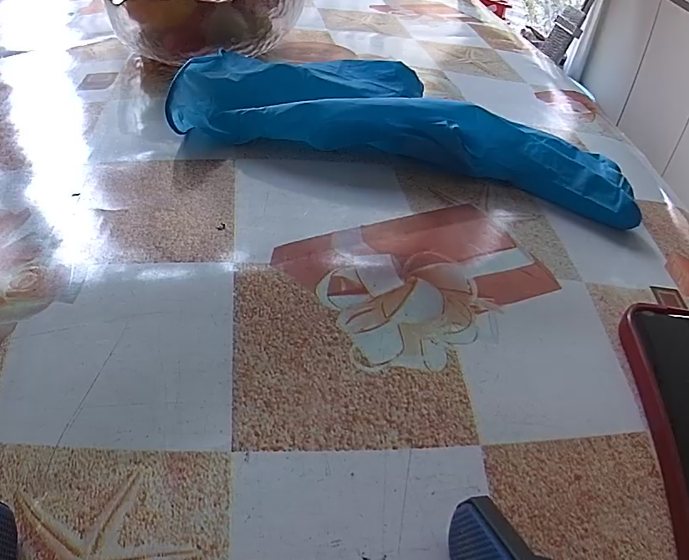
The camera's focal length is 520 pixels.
* **nearest pick (the point at 492,38, the point at 283,256):** the point at 283,256
* **the point at 105,364 depth (from camera):** 13 cm
* **the point at 186,121 to the point at 283,256 dist:** 8 cm
* **camera depth of the point at 186,121:** 20 cm
* **the point at 517,351 camera distance:** 16 cm
* **farthest of the point at 524,284 and the point at 612,71:** the point at 612,71
* **measured distance the point at 524,284 to the point at 612,71:** 183 cm
